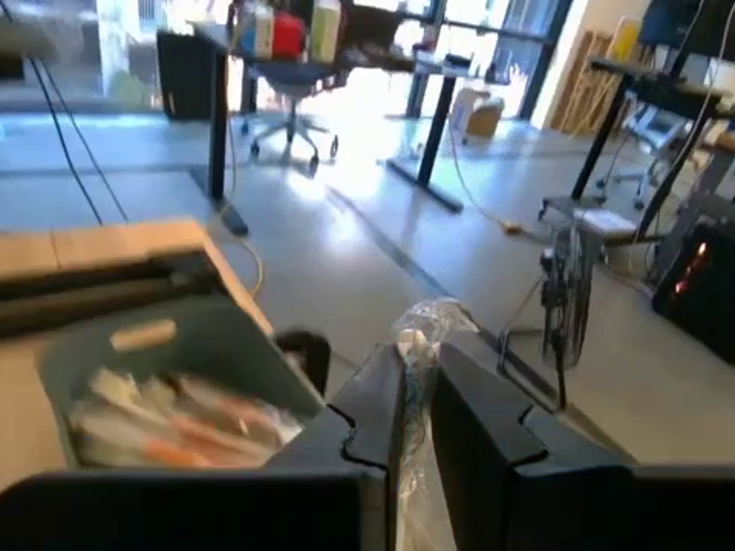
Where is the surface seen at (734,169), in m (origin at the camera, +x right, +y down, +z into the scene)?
(2.054, -0.596, 2.721)

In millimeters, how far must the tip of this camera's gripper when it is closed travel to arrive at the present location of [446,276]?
2298

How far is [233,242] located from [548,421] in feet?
7.517

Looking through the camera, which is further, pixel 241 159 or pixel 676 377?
pixel 241 159

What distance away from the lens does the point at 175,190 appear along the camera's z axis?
253.6 cm

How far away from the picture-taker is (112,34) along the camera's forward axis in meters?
3.033

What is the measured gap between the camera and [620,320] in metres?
2.366

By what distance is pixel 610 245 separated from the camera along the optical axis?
2862 mm

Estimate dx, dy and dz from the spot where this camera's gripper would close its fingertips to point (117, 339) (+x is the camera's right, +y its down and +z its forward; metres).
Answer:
(-0.196, 0.028, 0.257)

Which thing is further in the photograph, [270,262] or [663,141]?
[663,141]

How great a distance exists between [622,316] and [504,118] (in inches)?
131.36

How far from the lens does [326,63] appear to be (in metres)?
2.027

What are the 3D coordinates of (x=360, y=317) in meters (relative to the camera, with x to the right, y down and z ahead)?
(-0.026, 0.167, 1.975)

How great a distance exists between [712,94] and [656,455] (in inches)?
70.48

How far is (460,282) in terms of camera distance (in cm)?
234.6

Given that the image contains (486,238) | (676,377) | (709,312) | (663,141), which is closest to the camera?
(676,377)

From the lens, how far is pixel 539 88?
502.1 centimetres

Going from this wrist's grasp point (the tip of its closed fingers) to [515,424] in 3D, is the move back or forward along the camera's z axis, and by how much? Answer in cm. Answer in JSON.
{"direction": "back", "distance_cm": 4.2}

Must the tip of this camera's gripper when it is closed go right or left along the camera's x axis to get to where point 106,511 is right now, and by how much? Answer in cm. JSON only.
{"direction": "left", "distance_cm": 3.0}

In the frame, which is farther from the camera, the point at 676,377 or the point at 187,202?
the point at 187,202

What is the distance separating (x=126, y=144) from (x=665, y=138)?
11.878 feet

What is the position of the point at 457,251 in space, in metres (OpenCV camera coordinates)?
(0.474, -0.126, 2.613)

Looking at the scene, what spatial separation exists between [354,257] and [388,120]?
87.15 inches

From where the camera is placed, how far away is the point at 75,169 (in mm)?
2497

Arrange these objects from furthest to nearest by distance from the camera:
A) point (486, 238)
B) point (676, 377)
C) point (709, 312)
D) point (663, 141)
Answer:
point (663, 141) > point (486, 238) > point (709, 312) > point (676, 377)

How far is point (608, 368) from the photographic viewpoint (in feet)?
6.612

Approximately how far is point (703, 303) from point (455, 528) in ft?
8.983
